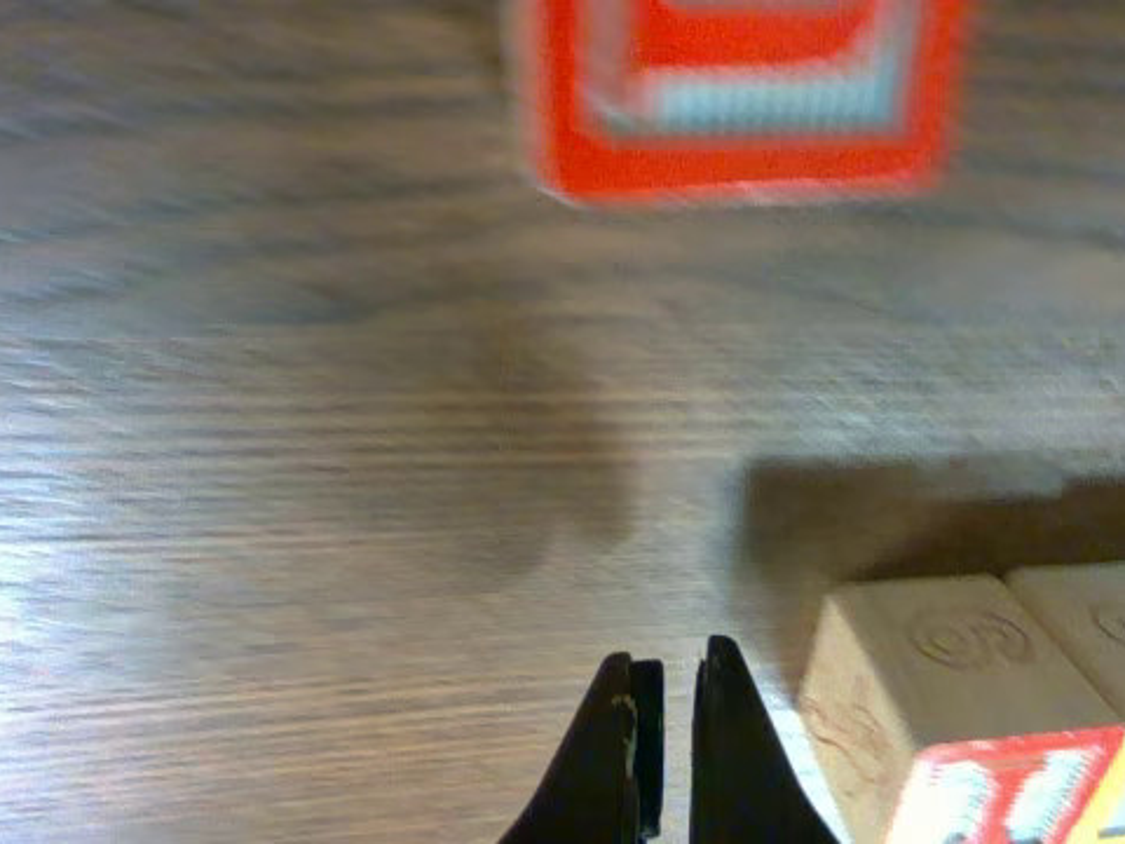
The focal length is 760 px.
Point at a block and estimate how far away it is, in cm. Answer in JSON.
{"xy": [964, 730], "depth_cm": 9.5}
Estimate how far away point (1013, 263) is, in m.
0.097
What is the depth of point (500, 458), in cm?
9.7
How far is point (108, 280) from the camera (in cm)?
7.9
